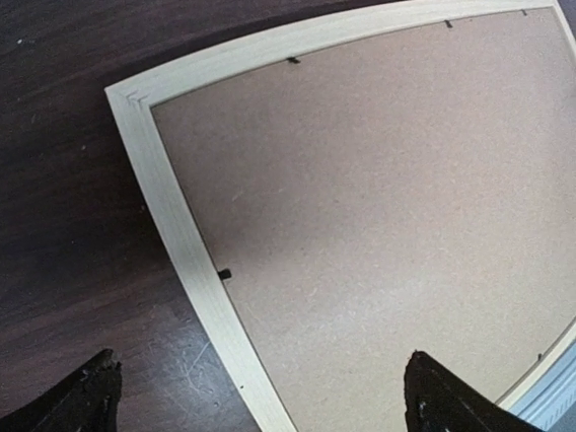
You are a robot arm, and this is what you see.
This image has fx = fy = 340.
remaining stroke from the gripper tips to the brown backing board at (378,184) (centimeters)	12.9
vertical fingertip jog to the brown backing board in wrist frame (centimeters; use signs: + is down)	-1.1
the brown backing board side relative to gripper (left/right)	right
